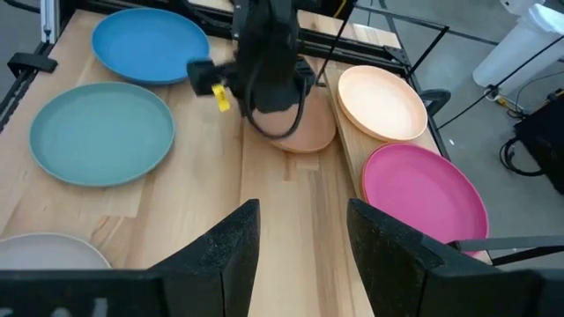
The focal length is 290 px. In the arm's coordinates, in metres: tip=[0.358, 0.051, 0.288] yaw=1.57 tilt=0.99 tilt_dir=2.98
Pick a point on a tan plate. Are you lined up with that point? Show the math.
Tan plate: pixel (307, 132)
Spot straight below the gripper: (228, 310)
Offset right in the image ≈ 0.115 m
Offset up in the image ≈ 0.300 m
Image right, in the arm's axes = (cos(yaw), sin(yaw)) = (cos(1.57), sin(1.57)) = (0.001, 1.000)
Image up, in the arm's axes = (-sin(yaw), cos(yaw)) = (-1.000, 0.001)
Move = offset right * image right + offset up * image up = 0.115 * (0.001, 1.000) + 0.300 * (-1.000, 0.001) = (-0.300, 0.115) m
Target = tip + move = (0.358, 0.051) + (-0.300, 0.115) = (0.058, 0.166) m
Distance to move = sqrt((-0.300)^2 + 0.115^2) = 0.321 m
Lined up (within 0.02 m)? 0.321 >= 0.02, so no
